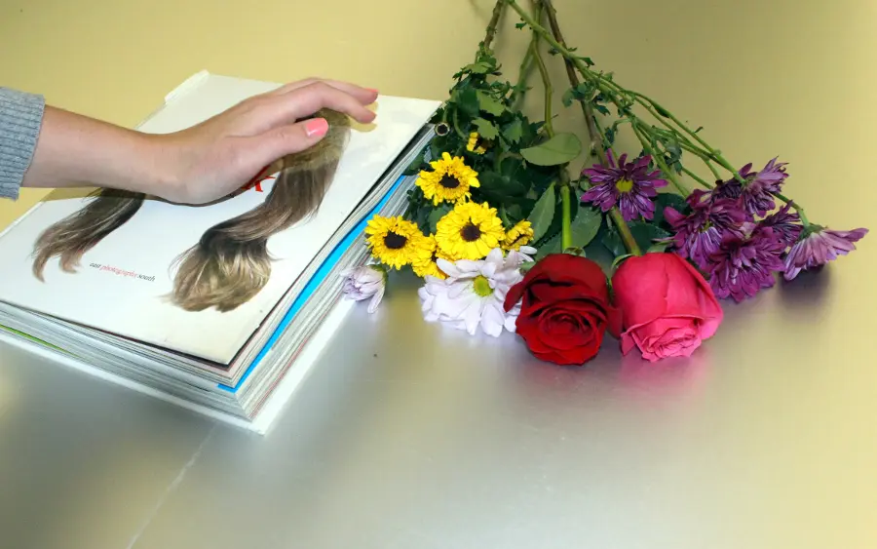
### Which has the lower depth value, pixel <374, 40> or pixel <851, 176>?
pixel <851, 176>

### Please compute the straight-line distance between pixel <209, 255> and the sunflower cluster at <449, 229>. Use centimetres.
13.7

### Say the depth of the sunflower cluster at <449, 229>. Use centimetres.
54.0

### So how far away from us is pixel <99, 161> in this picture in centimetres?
55.7

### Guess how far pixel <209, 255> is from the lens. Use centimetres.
54.0

